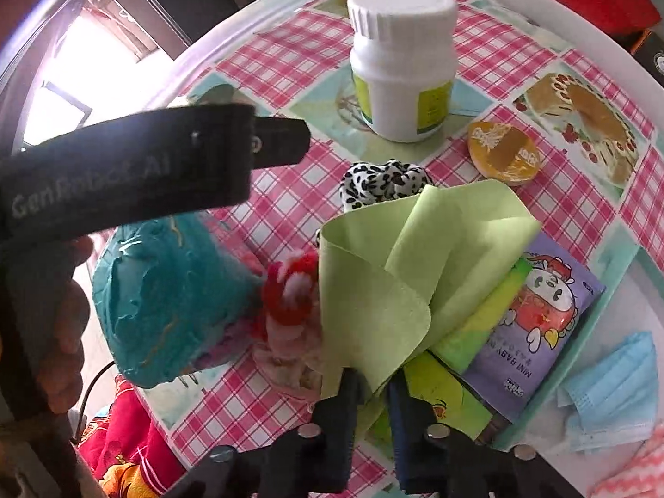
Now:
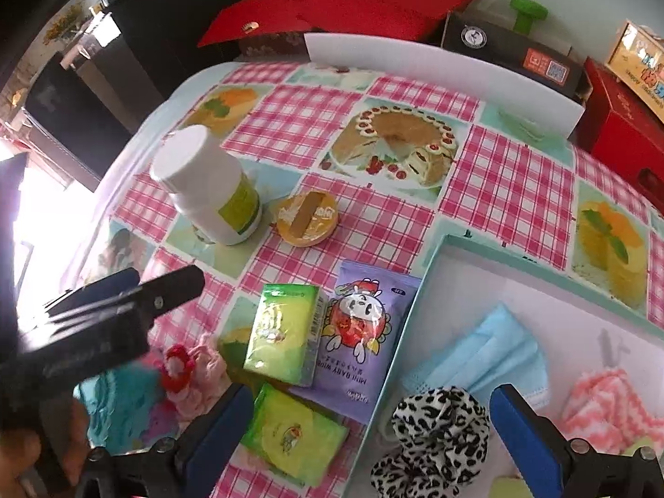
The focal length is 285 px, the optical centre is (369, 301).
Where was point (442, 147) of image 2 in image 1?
[626, 151]
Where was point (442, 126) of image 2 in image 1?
[628, 130]
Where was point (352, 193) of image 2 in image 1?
[547, 150]
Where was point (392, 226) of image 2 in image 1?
[580, 206]
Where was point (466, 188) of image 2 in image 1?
[640, 203]
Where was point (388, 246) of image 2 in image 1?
[573, 225]
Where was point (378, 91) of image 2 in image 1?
[572, 62]
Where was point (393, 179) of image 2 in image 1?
[586, 158]
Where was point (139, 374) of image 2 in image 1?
[230, 275]
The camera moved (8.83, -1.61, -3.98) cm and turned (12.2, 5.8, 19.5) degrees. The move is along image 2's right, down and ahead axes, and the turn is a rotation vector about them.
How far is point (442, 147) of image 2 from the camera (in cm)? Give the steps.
Match in image 1: (626, 151)
Lens distortion: too large to triangulate
Depth by eye: about 23.3 cm
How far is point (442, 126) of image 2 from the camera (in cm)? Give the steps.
Match in image 1: (628, 130)
Lens distortion: too large to triangulate
Depth by eye: about 23.7 cm
